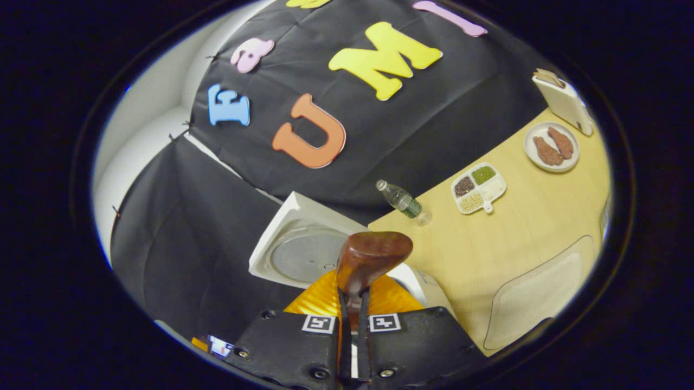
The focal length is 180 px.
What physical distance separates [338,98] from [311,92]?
115 mm

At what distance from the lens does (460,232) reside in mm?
410

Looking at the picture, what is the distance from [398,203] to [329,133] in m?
0.421

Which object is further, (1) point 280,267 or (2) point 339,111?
(2) point 339,111

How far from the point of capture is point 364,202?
829mm

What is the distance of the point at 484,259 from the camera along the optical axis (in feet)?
0.956

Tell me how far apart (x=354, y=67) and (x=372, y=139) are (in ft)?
1.108

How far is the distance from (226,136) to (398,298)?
3.177ft

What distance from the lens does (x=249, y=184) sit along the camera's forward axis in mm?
777

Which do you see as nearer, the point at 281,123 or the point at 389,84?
the point at 389,84

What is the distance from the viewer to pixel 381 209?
84.7 centimetres

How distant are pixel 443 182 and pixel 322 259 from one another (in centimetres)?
54.3

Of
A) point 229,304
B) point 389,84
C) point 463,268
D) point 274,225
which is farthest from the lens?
point 229,304

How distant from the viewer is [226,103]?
0.583 m

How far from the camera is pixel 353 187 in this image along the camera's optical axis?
79.4 cm

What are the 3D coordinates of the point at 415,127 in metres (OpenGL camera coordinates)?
(0.243, 0.294, -0.557)

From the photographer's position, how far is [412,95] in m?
0.480

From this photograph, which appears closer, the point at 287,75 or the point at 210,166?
the point at 287,75

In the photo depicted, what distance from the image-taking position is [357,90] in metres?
0.526

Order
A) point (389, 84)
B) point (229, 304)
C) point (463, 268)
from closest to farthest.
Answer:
point (463, 268), point (389, 84), point (229, 304)

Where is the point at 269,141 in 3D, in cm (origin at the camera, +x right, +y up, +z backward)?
(-36.2, 29.8, -71.0)

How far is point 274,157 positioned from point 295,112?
26.9cm

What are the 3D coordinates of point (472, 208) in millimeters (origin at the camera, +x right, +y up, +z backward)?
(350, -33, -402)
